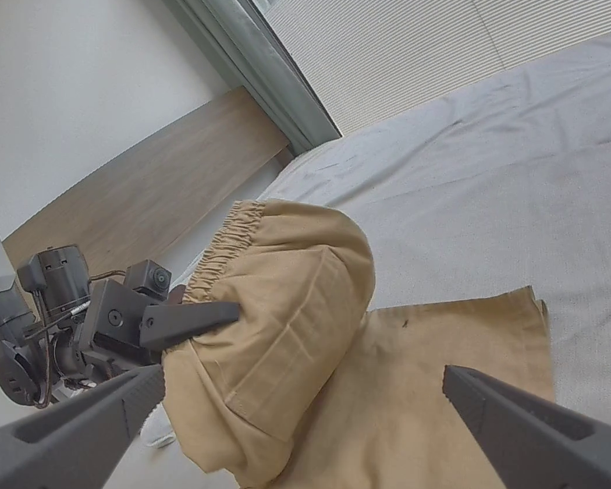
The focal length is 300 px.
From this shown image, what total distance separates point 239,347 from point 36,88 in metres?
1.336

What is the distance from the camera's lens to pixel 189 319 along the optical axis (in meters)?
0.174

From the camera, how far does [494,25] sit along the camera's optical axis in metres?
0.787

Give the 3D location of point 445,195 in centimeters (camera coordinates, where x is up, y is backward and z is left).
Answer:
(7.8, -46.5, -23.1)

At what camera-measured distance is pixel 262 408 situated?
0.526 feet

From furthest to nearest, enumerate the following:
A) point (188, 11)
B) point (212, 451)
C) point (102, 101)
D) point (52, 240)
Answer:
point (188, 11) > point (102, 101) > point (52, 240) > point (212, 451)

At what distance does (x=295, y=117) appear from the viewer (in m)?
1.352

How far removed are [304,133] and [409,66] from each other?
0.577m

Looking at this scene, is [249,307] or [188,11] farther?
[188,11]

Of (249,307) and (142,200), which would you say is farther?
(142,200)

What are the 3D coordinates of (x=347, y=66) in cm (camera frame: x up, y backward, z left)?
(78.9, -120.4, -18.8)

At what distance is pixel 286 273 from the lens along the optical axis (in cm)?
18.8

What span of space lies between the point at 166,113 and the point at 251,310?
4.281ft

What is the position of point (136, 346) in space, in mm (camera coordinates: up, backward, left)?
(-69, -182, 112)

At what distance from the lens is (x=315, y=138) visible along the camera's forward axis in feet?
4.546

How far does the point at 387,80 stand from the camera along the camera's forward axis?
3.777 ft

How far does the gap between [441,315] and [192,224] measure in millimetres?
1035

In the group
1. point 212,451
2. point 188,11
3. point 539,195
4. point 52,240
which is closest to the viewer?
point 212,451

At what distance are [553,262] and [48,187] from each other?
1.313 meters

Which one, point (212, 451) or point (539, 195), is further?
point (539, 195)

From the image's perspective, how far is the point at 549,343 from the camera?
0.646ft

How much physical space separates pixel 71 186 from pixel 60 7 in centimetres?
84.7

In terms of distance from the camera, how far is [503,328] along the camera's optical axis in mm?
227
